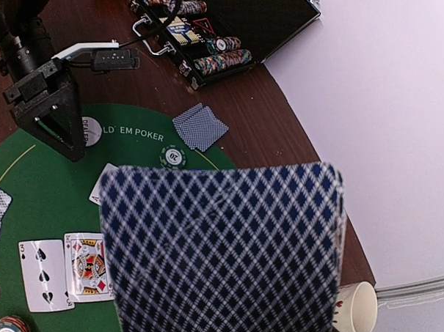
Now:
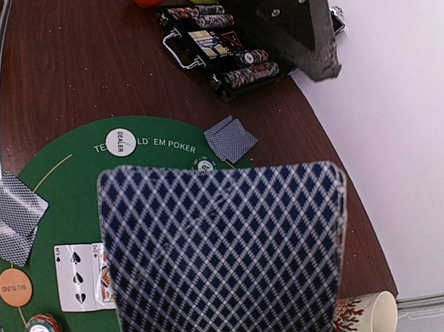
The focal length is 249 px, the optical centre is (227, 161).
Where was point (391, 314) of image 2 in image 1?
[371, 305]
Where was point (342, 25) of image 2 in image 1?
[318, 13]
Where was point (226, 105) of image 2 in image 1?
[196, 92]
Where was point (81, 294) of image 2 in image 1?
[48, 294]
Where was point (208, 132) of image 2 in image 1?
[177, 119]
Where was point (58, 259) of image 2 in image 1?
[23, 257]
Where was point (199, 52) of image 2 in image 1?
[170, 38]
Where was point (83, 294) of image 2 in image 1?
[50, 294]
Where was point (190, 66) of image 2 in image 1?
[160, 52]
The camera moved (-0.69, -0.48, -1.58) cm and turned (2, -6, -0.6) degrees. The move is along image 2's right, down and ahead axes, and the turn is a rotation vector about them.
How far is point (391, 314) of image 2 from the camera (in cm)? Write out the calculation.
In image 1: (371, 305)
Lens distortion: too large to triangulate
Estimated depth ≈ 29.9 cm
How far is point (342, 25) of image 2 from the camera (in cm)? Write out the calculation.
In image 1: (318, 13)
Lens distortion: too large to triangulate
Estimated depth ≈ 49.3 cm
